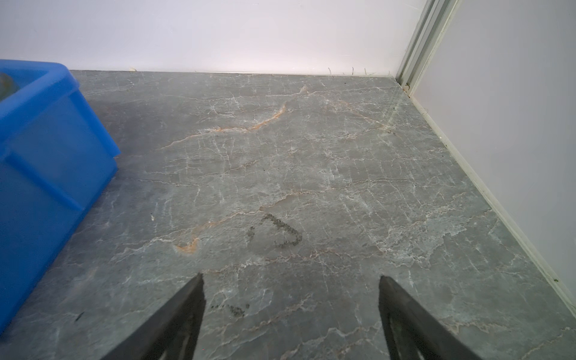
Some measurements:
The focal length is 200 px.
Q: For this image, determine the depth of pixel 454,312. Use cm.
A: 15.5 centimeters
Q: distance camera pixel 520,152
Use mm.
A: 221 millimeters
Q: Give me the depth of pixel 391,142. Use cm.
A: 27.4 centimeters
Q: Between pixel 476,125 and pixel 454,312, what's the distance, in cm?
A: 23.4 centimeters
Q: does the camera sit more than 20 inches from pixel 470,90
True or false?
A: False
